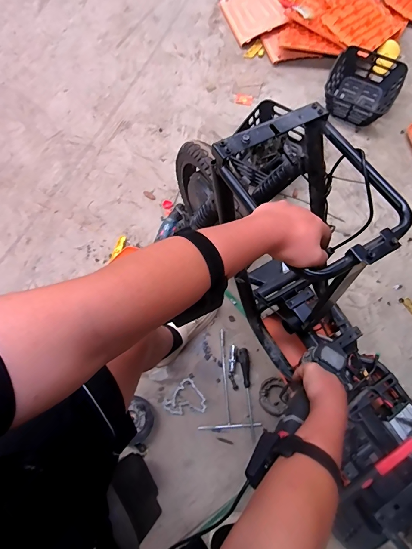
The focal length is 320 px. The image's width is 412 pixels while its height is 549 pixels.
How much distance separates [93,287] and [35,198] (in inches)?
46.82

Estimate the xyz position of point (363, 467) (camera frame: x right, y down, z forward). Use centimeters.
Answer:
(32.5, 39.6, 63.6)

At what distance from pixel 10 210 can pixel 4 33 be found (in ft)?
3.432

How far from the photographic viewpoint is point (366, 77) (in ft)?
4.886

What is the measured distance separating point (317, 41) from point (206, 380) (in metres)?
1.632

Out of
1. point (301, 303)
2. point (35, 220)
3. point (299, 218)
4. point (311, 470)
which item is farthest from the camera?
point (35, 220)

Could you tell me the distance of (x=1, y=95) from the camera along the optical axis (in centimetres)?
147.0

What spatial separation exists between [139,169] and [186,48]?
0.786 metres

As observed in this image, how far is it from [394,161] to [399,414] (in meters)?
1.090

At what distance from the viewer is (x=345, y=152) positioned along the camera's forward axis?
0.532 metres

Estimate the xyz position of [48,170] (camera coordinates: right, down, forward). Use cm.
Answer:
(-63.5, -42.2, 130.8)

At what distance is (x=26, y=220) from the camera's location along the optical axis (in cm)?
122.5

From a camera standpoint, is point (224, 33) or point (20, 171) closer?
point (20, 171)

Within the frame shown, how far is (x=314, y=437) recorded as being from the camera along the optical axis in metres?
0.396

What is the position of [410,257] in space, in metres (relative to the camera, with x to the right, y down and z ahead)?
(0.760, -0.060, 1.147)

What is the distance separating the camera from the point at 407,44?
5.199 ft

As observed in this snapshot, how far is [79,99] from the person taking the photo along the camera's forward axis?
1.451 m

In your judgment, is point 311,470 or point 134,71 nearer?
point 311,470

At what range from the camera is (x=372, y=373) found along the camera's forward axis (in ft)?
2.376

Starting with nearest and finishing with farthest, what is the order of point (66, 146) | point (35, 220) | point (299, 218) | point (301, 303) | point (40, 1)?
point (299, 218) → point (301, 303) → point (35, 220) → point (66, 146) → point (40, 1)

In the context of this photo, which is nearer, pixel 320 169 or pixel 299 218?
pixel 299 218

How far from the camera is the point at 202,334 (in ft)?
3.430

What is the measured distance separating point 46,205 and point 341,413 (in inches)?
48.64
